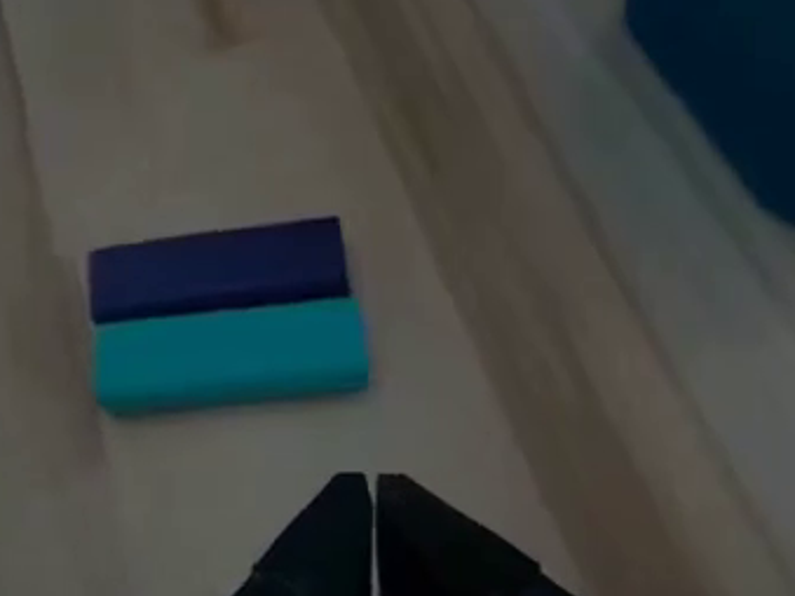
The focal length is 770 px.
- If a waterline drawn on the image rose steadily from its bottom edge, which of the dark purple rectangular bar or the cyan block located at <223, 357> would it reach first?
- the cyan block
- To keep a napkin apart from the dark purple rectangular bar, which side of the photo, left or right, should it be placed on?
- right
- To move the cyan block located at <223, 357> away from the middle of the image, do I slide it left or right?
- left
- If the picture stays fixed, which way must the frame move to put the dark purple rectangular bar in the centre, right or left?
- left
